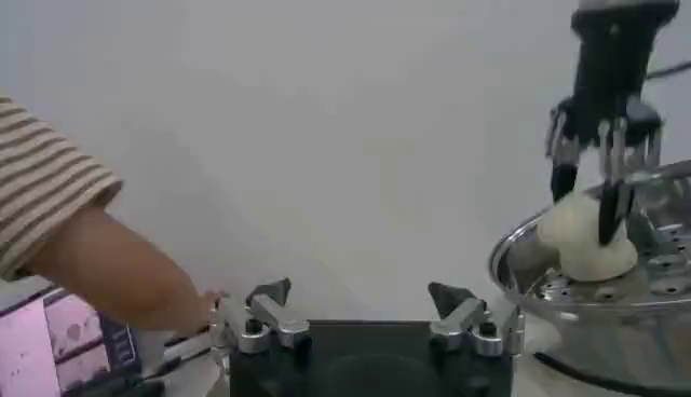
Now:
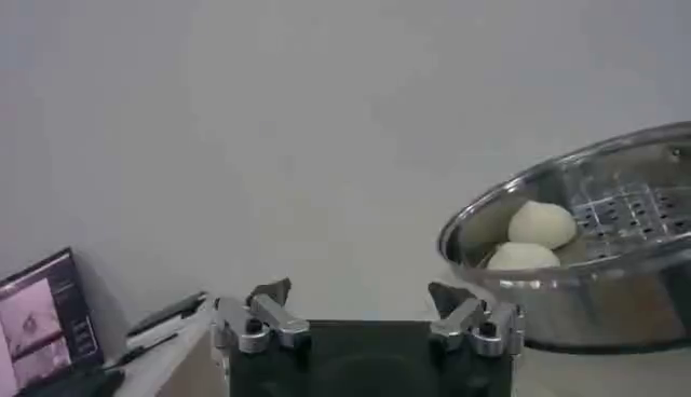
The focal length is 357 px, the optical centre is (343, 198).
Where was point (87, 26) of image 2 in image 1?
[141, 46]
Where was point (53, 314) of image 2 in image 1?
[96, 322]
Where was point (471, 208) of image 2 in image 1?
[521, 230]
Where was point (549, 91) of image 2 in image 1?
hidden
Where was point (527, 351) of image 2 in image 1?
[597, 388]
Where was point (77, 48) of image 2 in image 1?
[130, 66]
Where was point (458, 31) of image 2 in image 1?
[502, 50]
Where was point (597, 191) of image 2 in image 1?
[658, 217]
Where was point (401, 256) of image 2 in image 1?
[438, 275]
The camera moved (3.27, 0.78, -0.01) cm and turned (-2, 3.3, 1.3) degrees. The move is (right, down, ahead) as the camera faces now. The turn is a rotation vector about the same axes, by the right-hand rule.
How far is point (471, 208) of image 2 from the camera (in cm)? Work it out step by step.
Same point in image 1: (521, 230)
Lens distortion: small
Corrected for the turn = (521, 230) rotated by (2, -3.3, -1.3) degrees = (496, 213)
Parallax in x = 496 - 471 = 25 px
Pixels from centre = 496 - 343 = 153 px
Depth = (focal length × move right - pixels from centre × move ahead) / parallax = (357 × 3.27 - 153 × (-0.01)) / 25 = (1167.39 - (-1.53)) / 25 = 1168.92 / 25 = 46.8 cm
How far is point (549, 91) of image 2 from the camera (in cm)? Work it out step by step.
Same point in image 1: hidden, so can't triangulate
Depth ≈ 61.6 cm
